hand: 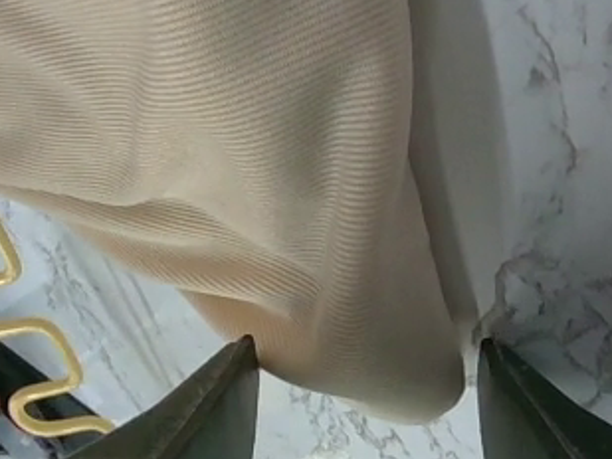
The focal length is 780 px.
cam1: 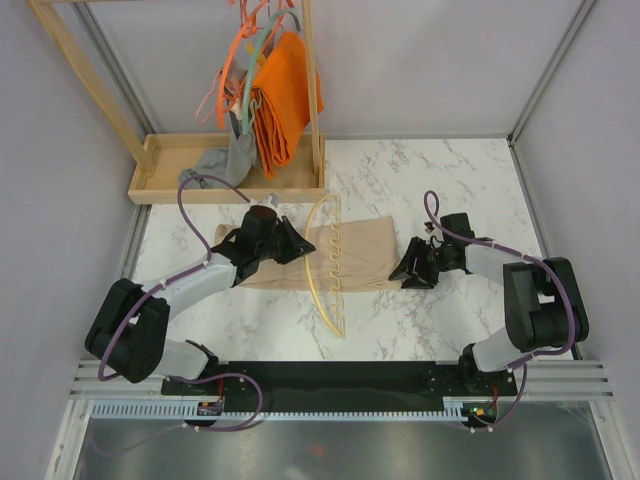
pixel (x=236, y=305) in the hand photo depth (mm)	168
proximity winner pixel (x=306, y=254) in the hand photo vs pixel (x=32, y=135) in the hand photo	pixel (x=306, y=254) in the hand photo
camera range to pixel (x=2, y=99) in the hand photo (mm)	195
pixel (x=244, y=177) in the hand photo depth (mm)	130
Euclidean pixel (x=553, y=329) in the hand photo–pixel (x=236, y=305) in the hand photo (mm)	69
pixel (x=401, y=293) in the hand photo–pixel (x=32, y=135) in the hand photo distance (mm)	105
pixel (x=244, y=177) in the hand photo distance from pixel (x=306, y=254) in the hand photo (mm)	19
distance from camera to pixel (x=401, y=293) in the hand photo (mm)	135
